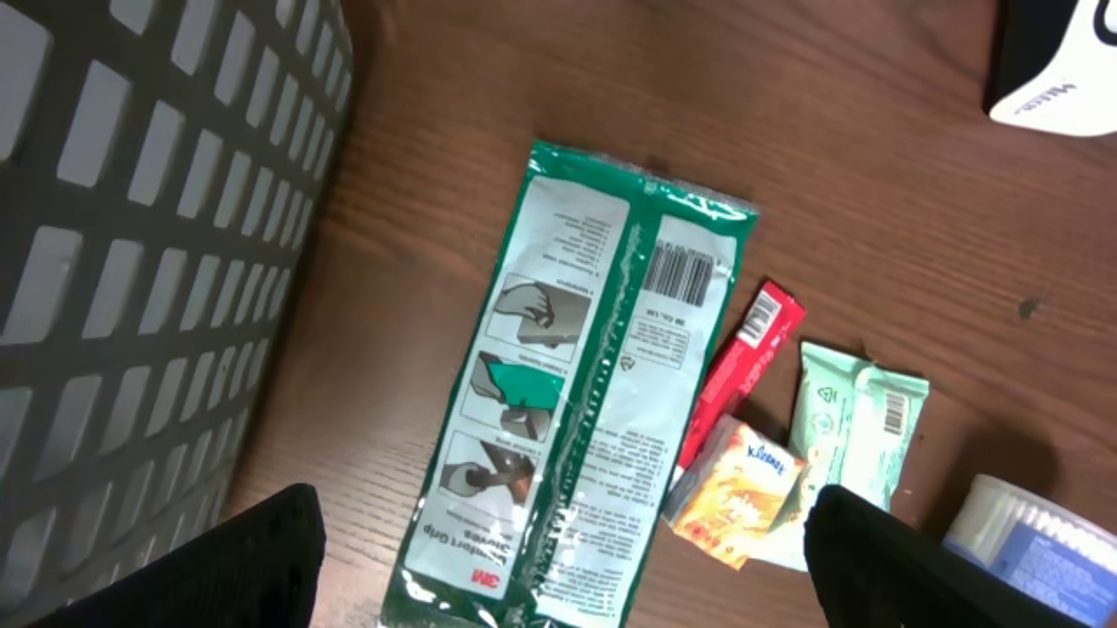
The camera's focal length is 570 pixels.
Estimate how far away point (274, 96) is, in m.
0.203
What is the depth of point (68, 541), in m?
0.158
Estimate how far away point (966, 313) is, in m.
0.364
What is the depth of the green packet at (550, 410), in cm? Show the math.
Actual size ≈ 13.1 cm
Endpoints: (458, 380), (677, 451)
Size in the image = √((677 − 458)² + (451 − 380)²) = 230 px
Depth = focal length × actual size ÷ size in the image = 570 × 13.1 ÷ 230 = 32.5 cm
